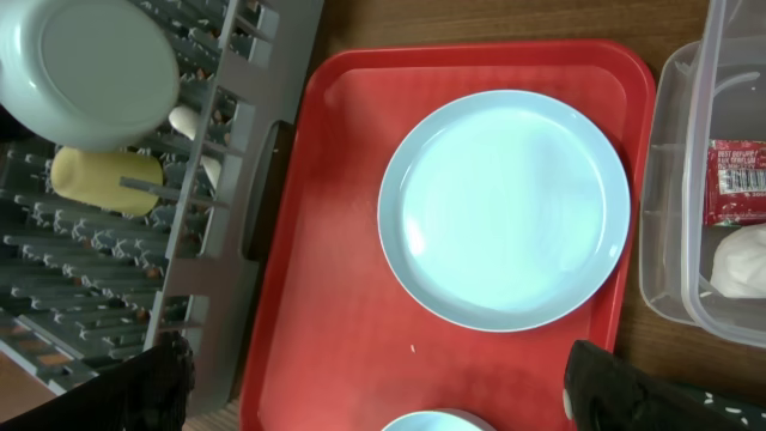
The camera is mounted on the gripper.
Any idea how wide the light-blue plate is? Measure in inches. Number only.
7.3
Which is further off, the red sachet or the light-blue plate?
light-blue plate
What's the range from the camera to the white tissue? Measure in inches. Number only.
8.4
